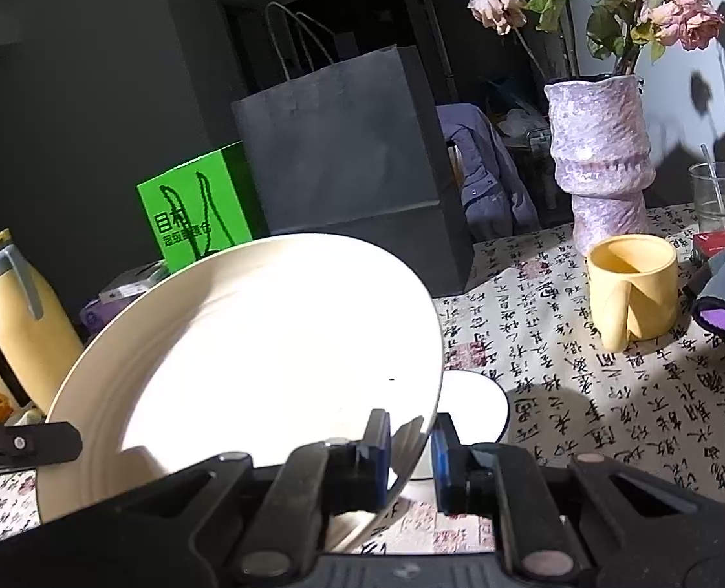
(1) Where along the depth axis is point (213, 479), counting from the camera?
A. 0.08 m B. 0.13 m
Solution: A
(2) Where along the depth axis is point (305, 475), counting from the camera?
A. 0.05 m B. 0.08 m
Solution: B
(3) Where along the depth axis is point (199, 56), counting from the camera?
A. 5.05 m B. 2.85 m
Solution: B
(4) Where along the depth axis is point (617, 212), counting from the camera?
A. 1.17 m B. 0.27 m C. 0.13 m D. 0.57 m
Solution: D
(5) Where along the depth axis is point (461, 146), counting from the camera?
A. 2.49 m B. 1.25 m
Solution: B
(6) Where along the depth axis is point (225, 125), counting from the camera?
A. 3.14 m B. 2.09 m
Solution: A
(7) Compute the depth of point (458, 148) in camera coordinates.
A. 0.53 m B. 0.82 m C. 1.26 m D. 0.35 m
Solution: C
